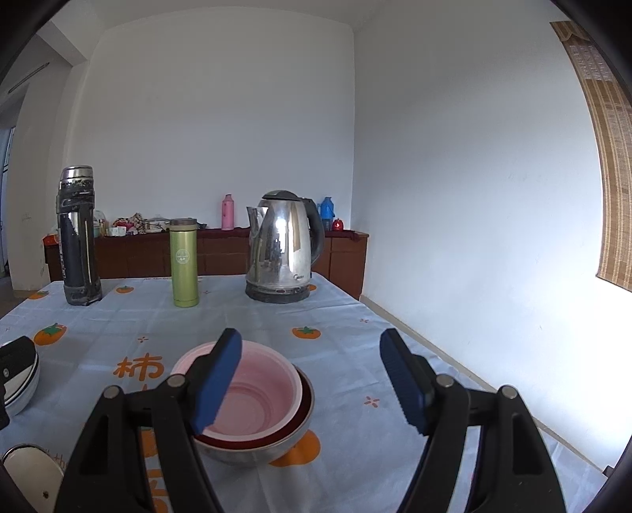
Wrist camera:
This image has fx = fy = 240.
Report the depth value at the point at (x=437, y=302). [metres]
The camera is 1.59 m from the point at (x=437, y=302).
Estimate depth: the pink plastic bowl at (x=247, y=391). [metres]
Its depth is about 0.22 m.
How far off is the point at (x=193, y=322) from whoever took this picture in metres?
0.41 m from the camera.
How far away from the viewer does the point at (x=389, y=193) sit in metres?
It's roughly 2.08 m from the lens.
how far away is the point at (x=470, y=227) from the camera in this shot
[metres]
Somewhere near 1.29 m.
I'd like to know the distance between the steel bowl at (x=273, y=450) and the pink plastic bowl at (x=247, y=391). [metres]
It's about 0.09 m.
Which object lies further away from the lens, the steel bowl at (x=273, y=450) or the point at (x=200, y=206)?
The point at (x=200, y=206) sits farther back.
